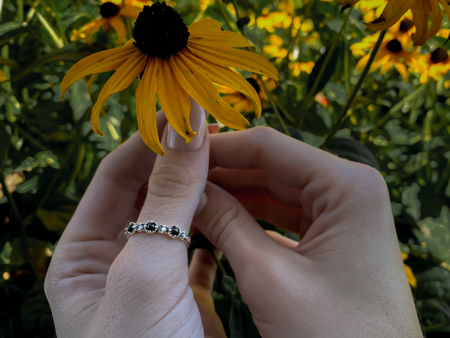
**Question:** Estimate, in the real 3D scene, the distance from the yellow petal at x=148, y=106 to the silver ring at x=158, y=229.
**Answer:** about 0.041 metres

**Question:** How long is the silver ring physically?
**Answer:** about 0.021 metres

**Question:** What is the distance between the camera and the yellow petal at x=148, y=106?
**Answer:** about 0.113 metres

